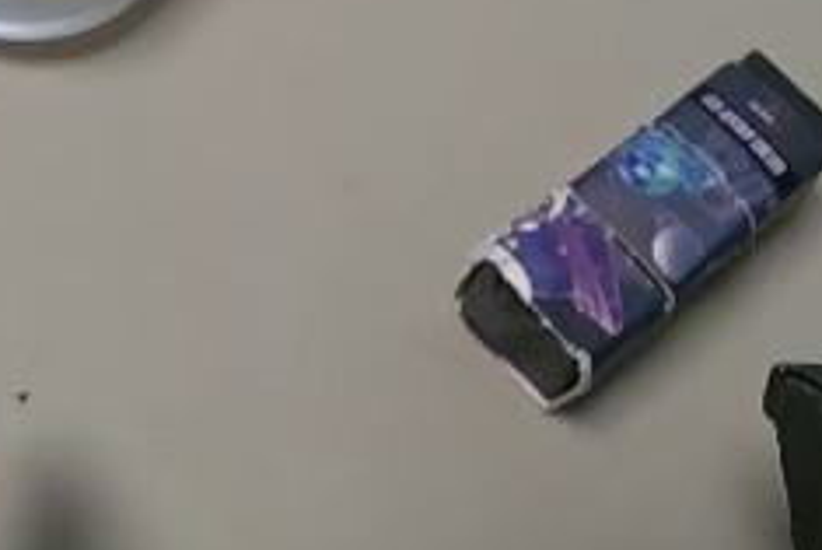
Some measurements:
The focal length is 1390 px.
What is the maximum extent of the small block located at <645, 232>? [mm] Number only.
45
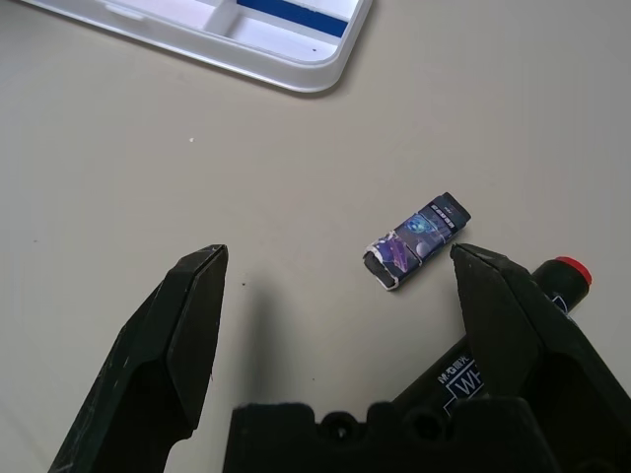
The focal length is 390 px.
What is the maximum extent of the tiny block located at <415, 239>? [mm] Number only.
45
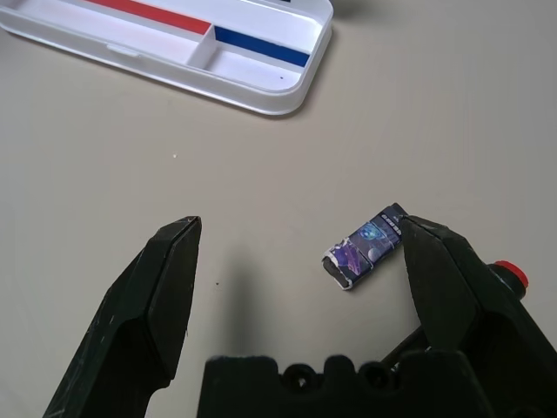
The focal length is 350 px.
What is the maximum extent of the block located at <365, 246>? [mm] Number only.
44
